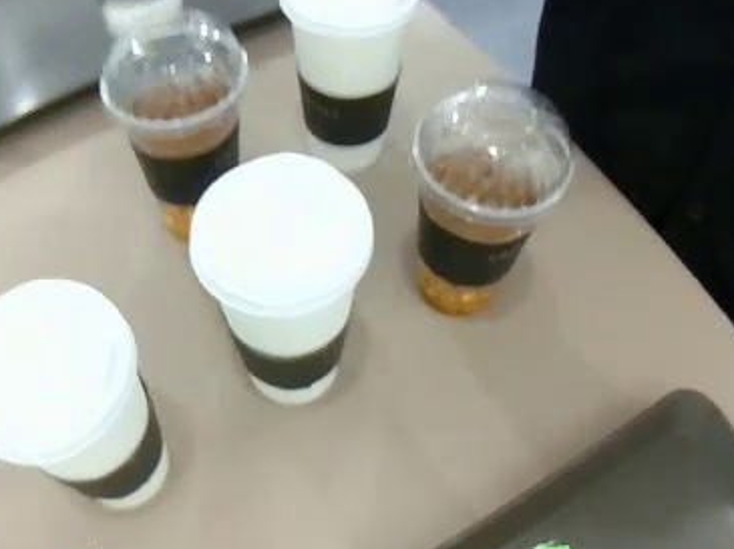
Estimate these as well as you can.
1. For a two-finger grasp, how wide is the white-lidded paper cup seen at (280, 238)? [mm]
roughly 81 millimetres
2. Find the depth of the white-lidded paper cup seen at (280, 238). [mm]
It's roughly 335 millimetres from the lens.
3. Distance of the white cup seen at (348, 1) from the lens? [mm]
416 millimetres from the camera.
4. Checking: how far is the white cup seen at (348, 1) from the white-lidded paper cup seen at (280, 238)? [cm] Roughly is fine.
Close to 19 centimetres.
